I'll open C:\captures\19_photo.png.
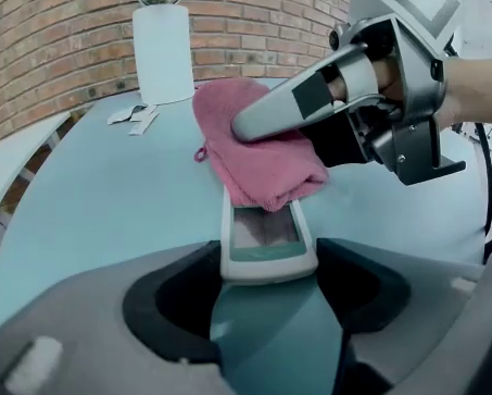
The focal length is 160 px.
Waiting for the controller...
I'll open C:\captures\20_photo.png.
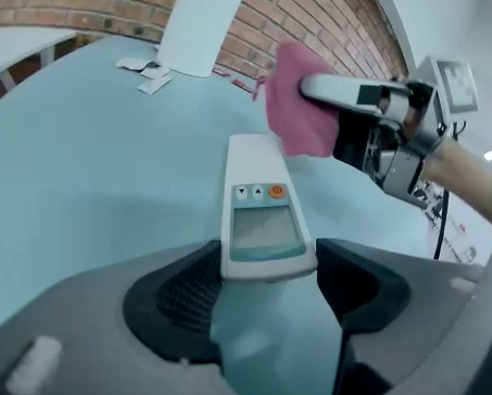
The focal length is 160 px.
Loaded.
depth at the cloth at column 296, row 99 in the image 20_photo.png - 13.9 centimetres
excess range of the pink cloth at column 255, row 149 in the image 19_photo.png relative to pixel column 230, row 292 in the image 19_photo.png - 2.8 centimetres
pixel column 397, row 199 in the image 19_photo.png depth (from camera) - 13.0 centimetres
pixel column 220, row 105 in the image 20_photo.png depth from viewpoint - 25.2 centimetres
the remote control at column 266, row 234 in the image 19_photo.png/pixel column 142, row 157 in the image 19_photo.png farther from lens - pixel column 142, row 157 in the image 19_photo.png
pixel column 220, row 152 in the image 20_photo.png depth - 17.8 centimetres
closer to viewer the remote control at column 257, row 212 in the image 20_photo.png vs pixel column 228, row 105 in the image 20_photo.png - the remote control at column 257, row 212 in the image 20_photo.png
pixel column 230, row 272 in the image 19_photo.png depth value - 8.8 centimetres
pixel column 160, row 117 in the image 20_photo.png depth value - 16.8 centimetres
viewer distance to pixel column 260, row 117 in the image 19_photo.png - 10.1 centimetres
